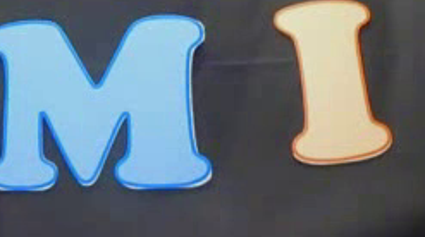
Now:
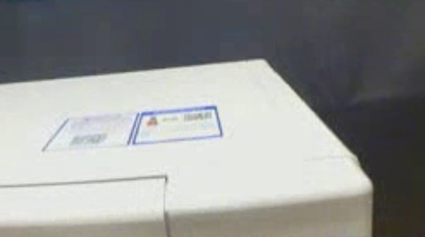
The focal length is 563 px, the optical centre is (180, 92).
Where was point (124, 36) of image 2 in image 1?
[76, 230]
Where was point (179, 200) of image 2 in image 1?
out of view
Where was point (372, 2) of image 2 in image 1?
[248, 217]
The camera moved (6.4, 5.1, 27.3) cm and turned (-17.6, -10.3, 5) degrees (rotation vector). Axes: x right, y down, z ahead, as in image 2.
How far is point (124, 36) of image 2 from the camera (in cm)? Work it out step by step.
Same point in image 1: (76, 230)
Lens distortion: too large to triangulate
Depth ≈ 59.3 cm
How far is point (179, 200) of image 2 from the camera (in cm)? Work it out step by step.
Same point in image 1: out of view, so can't triangulate
Depth ≈ 17.9 cm
